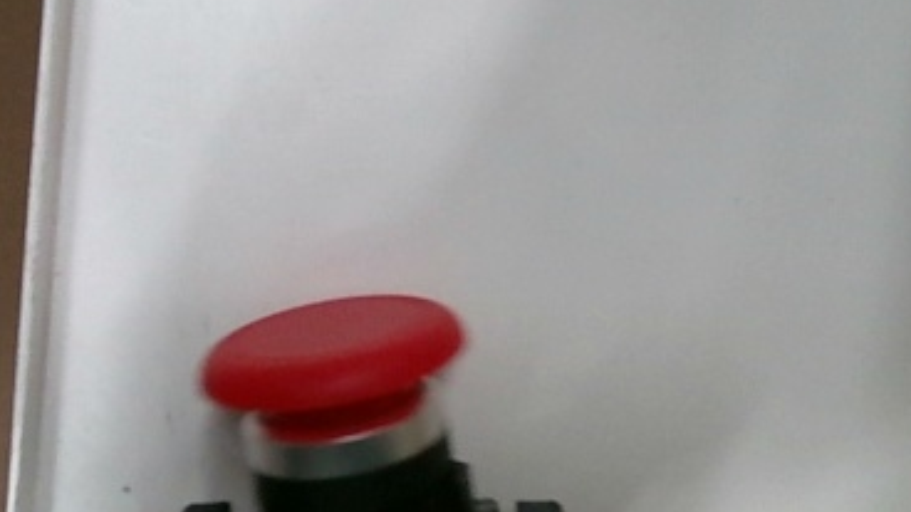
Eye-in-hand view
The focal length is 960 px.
In the real world, the longest dimension of the small red-capped push button is about 3.9 centimeters.
